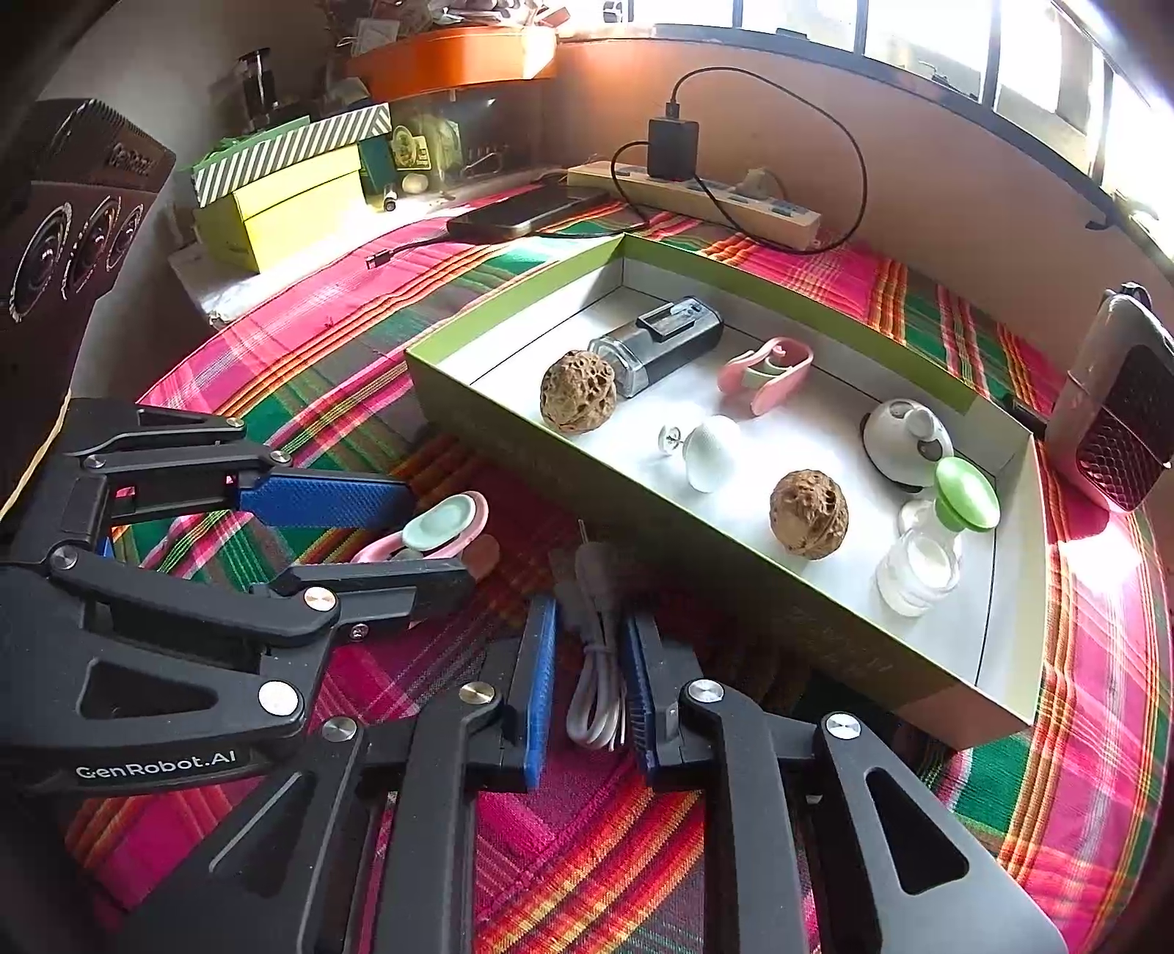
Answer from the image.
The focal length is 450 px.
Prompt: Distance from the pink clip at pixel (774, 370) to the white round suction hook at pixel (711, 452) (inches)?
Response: 3

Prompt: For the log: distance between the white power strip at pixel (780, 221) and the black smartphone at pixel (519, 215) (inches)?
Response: 9

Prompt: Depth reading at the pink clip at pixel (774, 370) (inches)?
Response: 7

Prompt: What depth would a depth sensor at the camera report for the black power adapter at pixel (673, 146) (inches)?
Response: 13

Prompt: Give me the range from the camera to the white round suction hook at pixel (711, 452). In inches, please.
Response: 5

